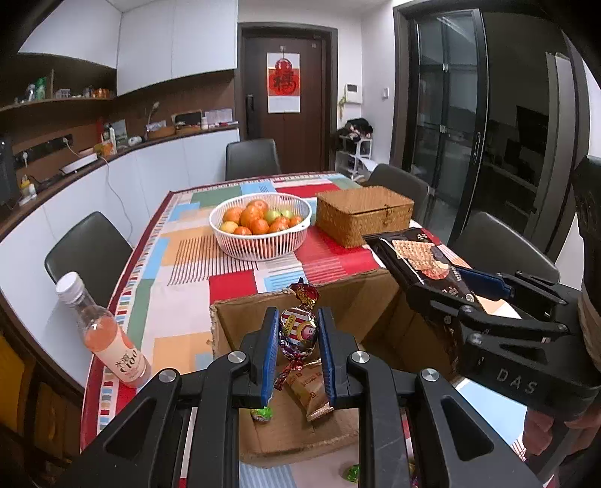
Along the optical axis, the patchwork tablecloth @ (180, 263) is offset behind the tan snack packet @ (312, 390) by 28 centimetres.
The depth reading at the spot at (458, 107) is 103 centimetres.
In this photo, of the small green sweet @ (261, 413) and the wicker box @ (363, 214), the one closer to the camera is the small green sweet.
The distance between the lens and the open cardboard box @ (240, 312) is 22 centimetres.
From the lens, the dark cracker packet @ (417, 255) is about 16 centimetres away.
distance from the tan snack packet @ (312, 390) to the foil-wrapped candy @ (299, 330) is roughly 17 centimetres
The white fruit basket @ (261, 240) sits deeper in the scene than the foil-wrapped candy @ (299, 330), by 36 centimetres.
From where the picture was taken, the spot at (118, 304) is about 38 centimetres away.
